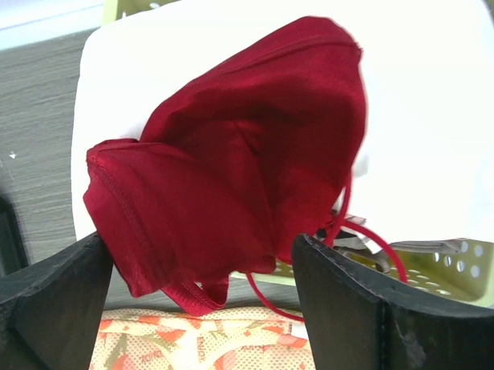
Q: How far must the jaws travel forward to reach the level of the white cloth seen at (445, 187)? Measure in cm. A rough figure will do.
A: ~5 centimetres.
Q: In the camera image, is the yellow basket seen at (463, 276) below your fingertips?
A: Yes.
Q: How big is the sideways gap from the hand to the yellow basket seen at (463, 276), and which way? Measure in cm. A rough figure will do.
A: 19 centimetres right.
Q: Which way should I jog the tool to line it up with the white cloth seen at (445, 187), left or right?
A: Right.
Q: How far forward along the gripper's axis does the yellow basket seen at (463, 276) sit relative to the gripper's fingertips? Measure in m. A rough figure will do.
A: ~0.03 metres.
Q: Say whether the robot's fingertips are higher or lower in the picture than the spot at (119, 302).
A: Higher.
